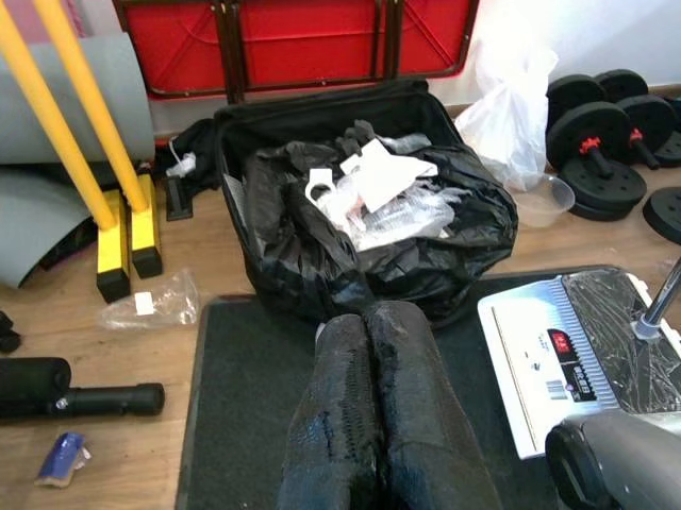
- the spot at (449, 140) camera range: 89.0 cm
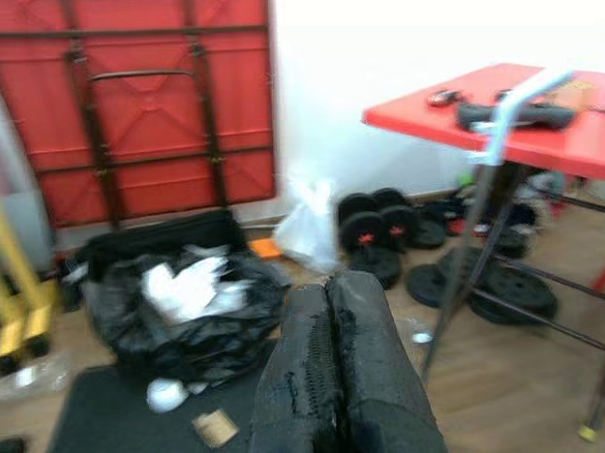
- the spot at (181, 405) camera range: 105.6 cm
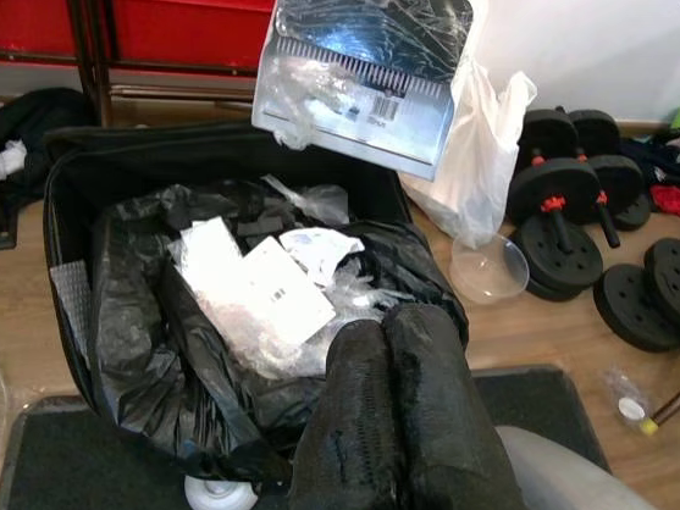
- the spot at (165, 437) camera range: 53.8 cm
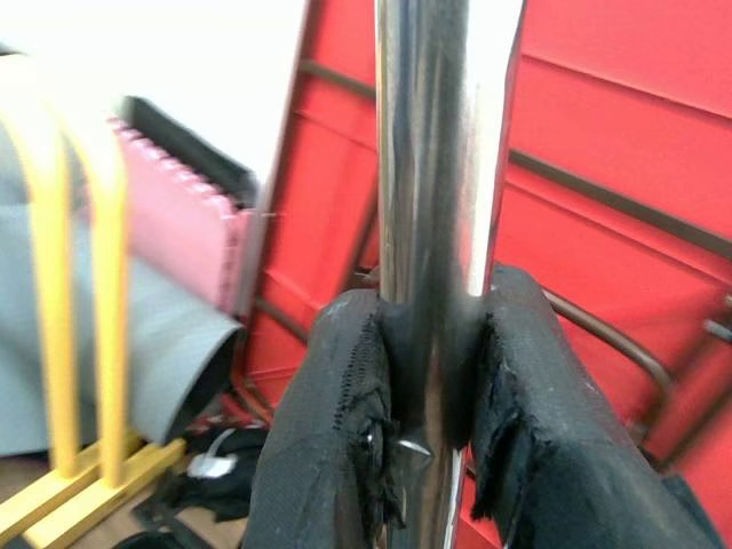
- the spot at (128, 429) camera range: 78.8 cm
